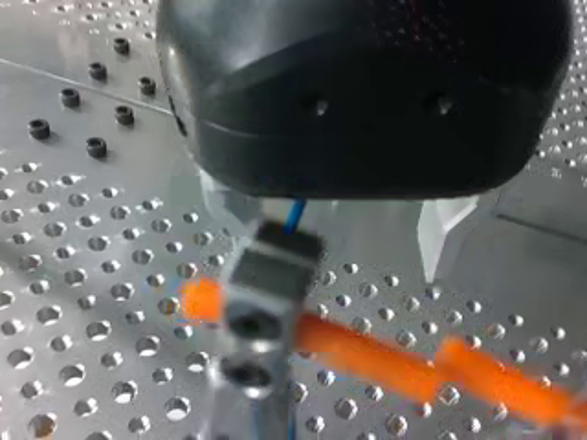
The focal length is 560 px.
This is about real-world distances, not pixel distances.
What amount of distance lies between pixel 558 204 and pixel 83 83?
28.1cm

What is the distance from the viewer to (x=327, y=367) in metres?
0.22

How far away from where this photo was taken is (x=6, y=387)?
0.20m

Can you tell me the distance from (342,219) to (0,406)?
0.17 metres

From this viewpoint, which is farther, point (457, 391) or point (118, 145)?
point (118, 145)

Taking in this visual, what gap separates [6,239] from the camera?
0.24m

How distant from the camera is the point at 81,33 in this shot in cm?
35.3

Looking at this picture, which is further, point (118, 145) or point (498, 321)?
point (118, 145)

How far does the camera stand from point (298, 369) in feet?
0.72

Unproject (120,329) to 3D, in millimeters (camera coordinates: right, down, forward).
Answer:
(-68, 43, 219)

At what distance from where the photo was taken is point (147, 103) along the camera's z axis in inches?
12.53

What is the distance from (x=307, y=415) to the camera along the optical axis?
0.685 feet

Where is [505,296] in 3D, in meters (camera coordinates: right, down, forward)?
(0.102, 0.037, 0.268)

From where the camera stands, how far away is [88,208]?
0.848 feet

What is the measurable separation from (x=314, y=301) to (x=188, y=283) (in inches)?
2.19

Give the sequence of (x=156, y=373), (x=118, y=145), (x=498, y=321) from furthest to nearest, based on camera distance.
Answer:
(x=118, y=145) → (x=498, y=321) → (x=156, y=373)

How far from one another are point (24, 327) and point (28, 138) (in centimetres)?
11.1

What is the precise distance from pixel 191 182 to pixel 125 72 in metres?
0.10

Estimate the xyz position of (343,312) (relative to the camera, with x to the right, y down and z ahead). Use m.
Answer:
(0.022, 0.041, 0.244)

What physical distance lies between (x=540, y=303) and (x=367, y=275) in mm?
86

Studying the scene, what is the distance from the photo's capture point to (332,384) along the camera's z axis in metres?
0.22

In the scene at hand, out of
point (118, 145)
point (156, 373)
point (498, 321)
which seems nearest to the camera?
point (156, 373)

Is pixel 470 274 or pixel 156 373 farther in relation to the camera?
pixel 470 274
